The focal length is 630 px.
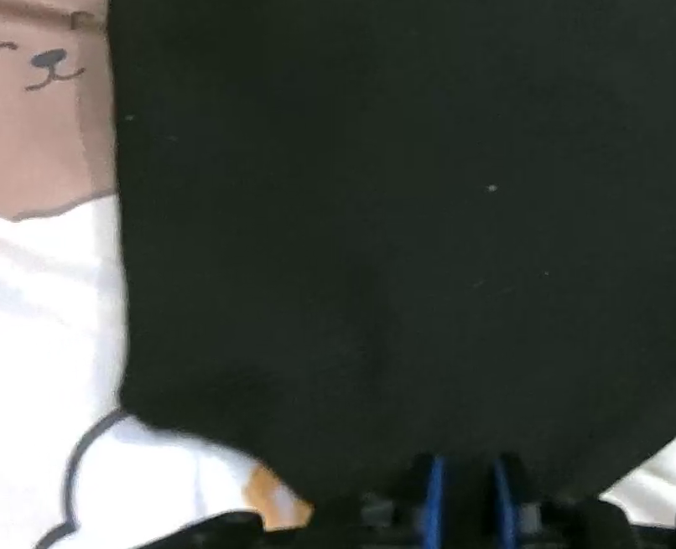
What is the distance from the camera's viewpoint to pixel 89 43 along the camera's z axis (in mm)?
249

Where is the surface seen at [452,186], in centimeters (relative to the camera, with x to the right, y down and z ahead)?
(3.6, -2.8, 19.6)

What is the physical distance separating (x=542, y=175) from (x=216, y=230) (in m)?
0.108

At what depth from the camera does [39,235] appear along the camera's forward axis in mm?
204

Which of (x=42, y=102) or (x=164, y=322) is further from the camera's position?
(x=42, y=102)

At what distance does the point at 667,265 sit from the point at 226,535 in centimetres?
17.0

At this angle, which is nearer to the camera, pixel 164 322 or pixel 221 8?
pixel 164 322

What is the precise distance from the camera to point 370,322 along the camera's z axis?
18.0cm

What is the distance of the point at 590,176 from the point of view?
7.86 inches

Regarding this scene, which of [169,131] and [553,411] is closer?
[553,411]

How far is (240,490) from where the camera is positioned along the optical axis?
0.168m

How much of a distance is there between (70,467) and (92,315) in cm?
4.8

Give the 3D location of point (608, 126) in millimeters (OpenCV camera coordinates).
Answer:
(96, -56, 207)

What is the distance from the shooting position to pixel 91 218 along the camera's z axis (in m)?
0.208

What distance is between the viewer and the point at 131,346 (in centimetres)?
18.0

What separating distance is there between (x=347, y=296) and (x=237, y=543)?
0.343 ft

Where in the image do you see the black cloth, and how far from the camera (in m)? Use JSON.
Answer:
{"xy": [466, 172], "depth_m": 0.197}

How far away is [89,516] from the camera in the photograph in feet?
0.535
